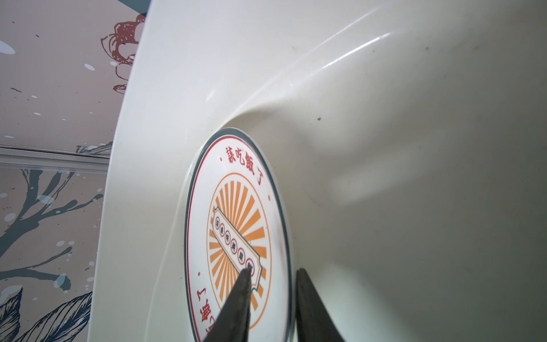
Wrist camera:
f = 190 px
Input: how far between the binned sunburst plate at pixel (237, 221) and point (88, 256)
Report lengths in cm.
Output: It's about 65.3 centimeters.
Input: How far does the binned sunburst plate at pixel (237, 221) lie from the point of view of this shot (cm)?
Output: The binned sunburst plate at pixel (237, 221) sits about 15.7 centimeters away.
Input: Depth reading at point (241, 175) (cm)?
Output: Roughly 15.0 centimeters.
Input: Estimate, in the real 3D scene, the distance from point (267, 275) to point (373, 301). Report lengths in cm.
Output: Around 6.0 centimeters, point to point.
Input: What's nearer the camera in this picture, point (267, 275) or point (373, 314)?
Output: Pretty sure it's point (373, 314).
